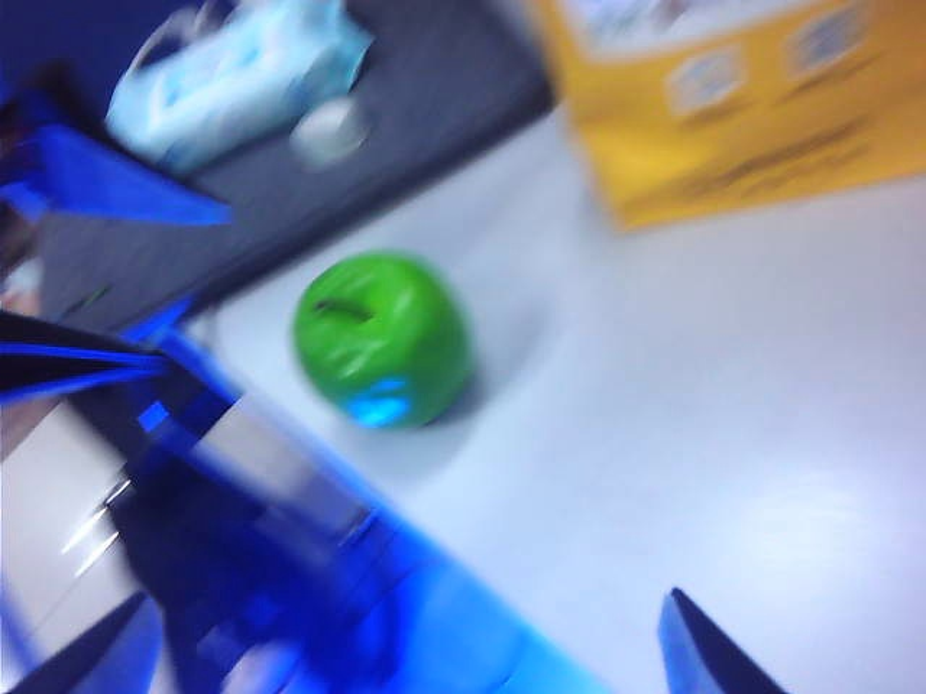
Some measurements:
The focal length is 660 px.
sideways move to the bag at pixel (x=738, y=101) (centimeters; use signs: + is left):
-10.5
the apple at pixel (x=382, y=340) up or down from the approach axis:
down
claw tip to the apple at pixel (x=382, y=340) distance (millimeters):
181
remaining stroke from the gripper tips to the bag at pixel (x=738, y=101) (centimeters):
20.0
